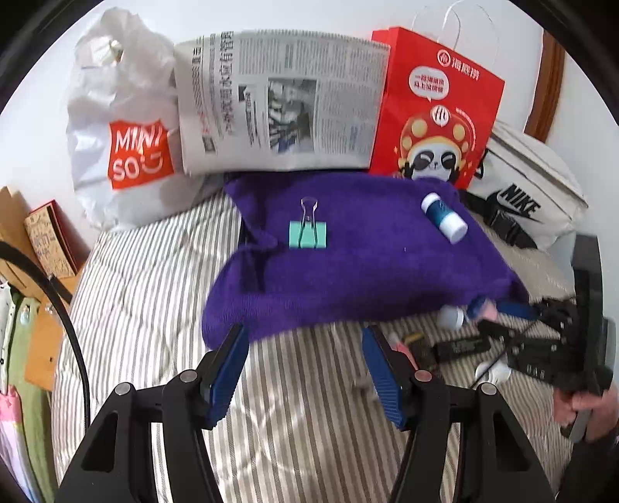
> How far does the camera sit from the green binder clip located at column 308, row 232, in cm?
That's 26.1 centimeters.
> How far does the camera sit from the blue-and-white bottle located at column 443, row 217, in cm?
That's 29.0 centimeters.
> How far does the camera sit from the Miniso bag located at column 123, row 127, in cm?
That's 16.5 centimeters.
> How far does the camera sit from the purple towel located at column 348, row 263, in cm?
That's 25.5 centimeters.
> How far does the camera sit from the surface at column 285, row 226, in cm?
That's 28.6 centimeters.
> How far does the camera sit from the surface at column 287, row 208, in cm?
That's 30.7 centimeters.
